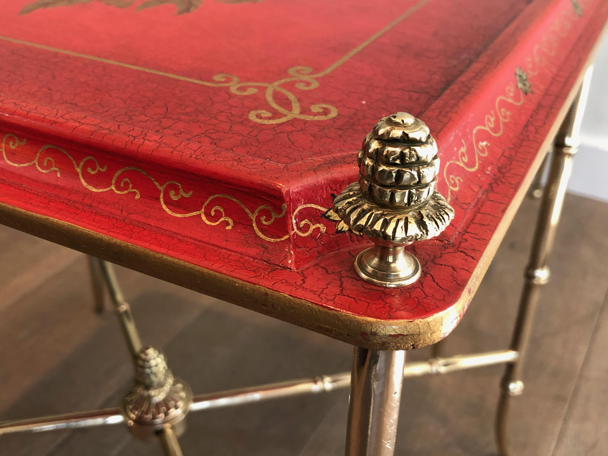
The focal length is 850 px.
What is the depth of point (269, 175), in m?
0.32
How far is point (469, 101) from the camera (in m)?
0.39
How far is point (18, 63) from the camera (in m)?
0.43
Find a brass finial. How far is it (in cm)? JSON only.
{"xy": [394, 199], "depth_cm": 29.1}
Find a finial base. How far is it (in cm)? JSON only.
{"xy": [388, 265], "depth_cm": 31.2}
